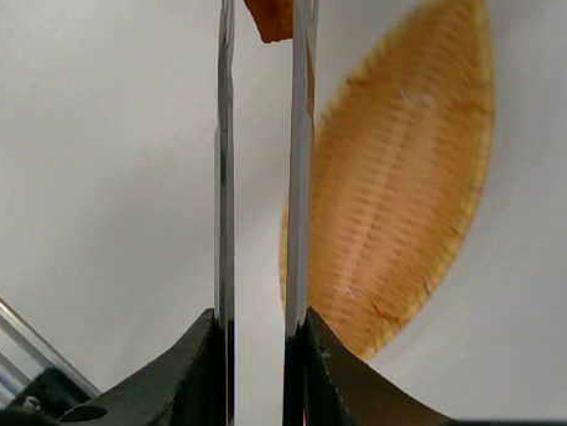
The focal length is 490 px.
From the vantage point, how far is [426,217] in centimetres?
30.4

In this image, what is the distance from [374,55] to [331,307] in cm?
16.1

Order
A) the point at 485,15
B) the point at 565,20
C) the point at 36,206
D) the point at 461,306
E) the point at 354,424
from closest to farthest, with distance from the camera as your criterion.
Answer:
the point at 354,424
the point at 485,15
the point at 565,20
the point at 461,306
the point at 36,206

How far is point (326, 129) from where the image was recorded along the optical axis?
0.284 m

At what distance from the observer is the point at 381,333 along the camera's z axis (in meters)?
0.304

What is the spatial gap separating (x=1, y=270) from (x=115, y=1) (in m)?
0.222

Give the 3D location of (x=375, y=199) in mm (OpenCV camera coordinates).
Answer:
(59, -8, 312)

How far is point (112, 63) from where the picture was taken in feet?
1.054

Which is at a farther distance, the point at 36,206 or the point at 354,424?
the point at 36,206

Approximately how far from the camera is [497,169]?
0.996 feet

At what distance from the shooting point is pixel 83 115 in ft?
1.092

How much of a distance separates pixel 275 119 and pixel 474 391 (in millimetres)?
238

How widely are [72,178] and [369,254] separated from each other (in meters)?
0.216

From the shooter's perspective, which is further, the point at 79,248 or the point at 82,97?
the point at 79,248

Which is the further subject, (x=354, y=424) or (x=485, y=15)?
(x=485, y=15)

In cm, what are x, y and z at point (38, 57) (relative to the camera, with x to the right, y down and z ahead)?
(-16.4, -10.4, 32.7)

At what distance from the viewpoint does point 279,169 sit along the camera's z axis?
323 mm

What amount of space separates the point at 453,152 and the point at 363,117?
56 mm

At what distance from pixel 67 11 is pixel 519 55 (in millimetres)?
279

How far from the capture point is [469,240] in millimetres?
317

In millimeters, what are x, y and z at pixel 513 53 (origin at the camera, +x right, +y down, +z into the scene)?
(132, -91, 287)

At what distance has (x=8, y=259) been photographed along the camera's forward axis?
1.216 feet

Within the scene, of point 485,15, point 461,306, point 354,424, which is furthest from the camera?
point 461,306
